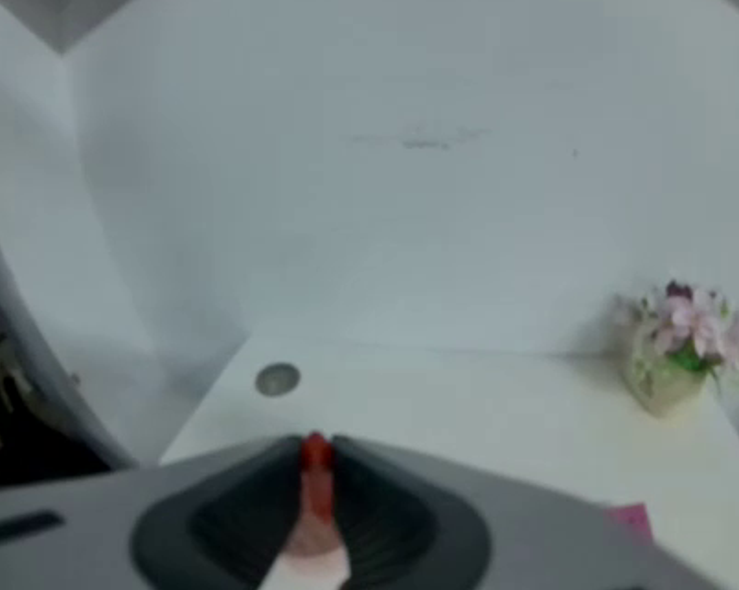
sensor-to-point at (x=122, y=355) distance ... 17.0 inches
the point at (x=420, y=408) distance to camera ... 13.4 inches
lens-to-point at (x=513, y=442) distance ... 11.7 inches
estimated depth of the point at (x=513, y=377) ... 15.0 inches
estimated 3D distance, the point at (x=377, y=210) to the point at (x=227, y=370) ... 12.7 inches
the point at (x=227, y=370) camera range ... 14.9 inches
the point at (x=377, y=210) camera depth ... 13.4 inches
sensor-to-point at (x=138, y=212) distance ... 14.1 inches
